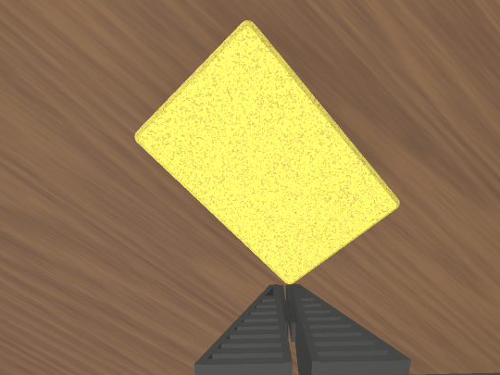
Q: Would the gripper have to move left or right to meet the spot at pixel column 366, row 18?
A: Right
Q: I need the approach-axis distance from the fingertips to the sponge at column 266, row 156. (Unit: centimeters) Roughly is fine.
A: About 5 centimeters
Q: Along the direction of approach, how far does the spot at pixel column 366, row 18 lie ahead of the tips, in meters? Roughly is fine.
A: About 0.09 meters
